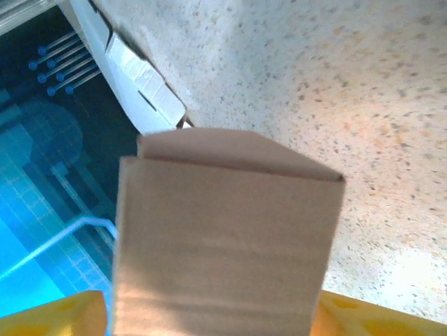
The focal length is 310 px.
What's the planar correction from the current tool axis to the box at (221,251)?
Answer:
right 0.003 m, up 0.032 m
